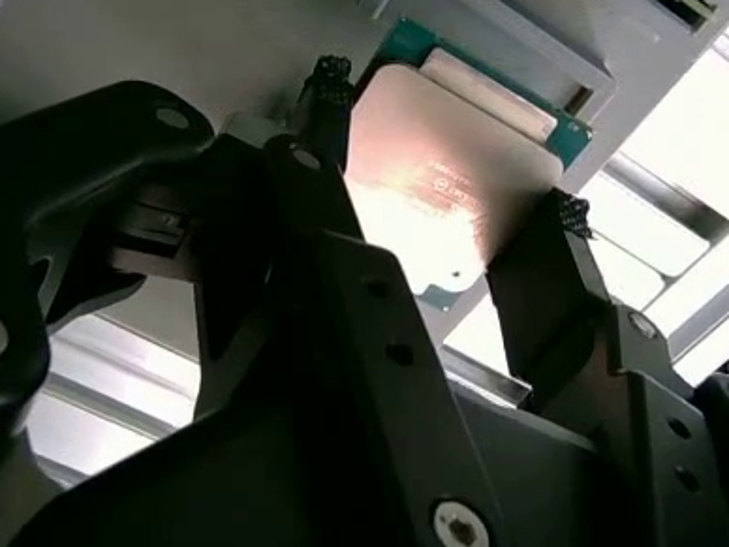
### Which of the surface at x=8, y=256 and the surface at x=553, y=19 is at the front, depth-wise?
The surface at x=8, y=256.

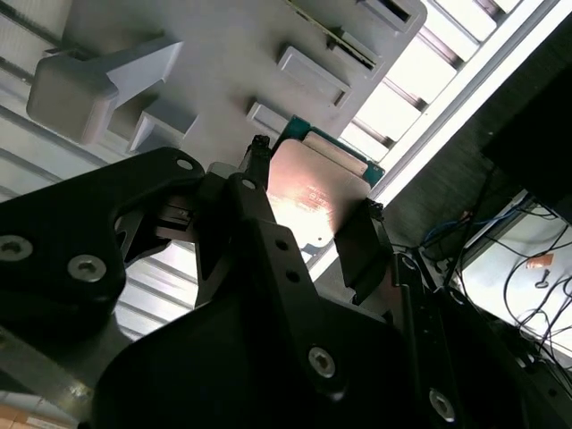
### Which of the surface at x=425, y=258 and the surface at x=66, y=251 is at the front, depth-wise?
The surface at x=66, y=251.

